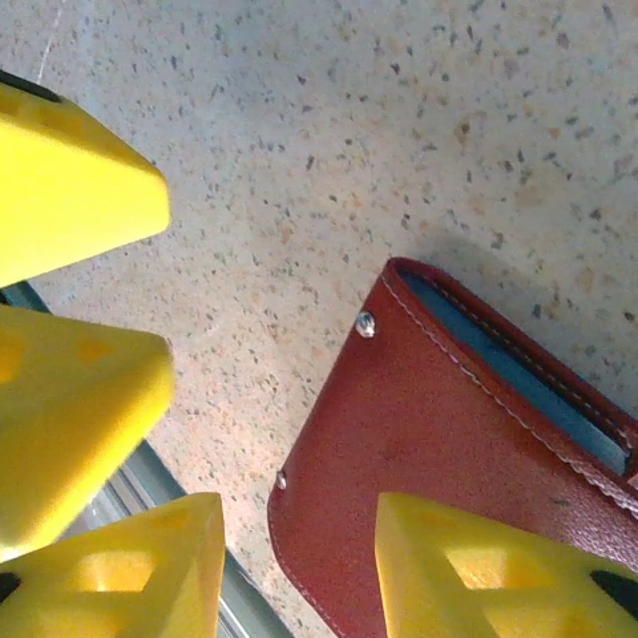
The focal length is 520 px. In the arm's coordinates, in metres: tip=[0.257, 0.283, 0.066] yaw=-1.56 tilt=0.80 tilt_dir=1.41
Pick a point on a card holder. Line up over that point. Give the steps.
Card holder: pixel (415, 415)
Going straight down, the gripper lands at: (425, 431)
Gap right in the picture ≈ -0.003 m
Gap up in the picture ≈ 0.003 m
Picture right, in the arm's axes = (cos(yaw), sin(yaw)) = (cos(-1.56), sin(-1.56)) = (0.011, -1.000)
Picture up, in the arm's axes = (-sin(yaw), cos(yaw)) = (1.000, 0.011)
Move = gap right × picture right + gap up × picture up = -0.003 × (0.011, -1.000) + 0.003 × (1.000, 0.011) = (0.003, 0.003) m
Goal = tip + move = (0.257, 0.283) + (0.003, 0.003) = (0.260, 0.286) m
Length of the move = √(0.003² + 0.003²) = 0.004 m
Lined up already (within 0.02 m)? 0.004 < 0.02, so yes
